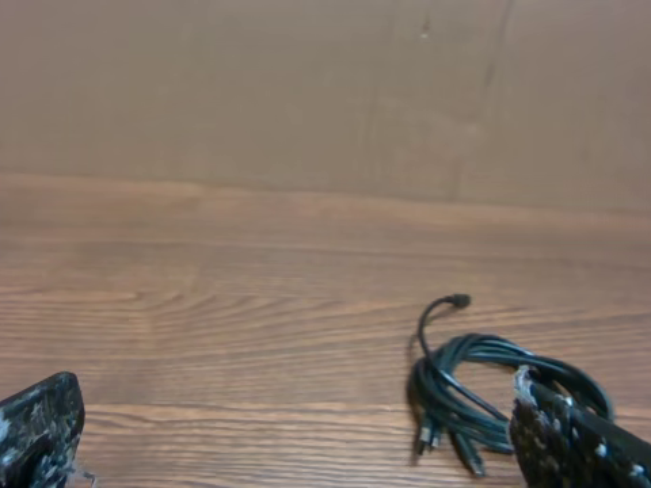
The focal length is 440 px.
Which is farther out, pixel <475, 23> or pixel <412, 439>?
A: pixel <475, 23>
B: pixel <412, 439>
A
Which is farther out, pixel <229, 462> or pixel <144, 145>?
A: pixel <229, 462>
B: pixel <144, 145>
B
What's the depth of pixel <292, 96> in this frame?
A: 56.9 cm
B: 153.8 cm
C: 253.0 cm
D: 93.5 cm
A
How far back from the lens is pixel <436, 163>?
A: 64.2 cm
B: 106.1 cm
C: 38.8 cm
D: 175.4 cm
A
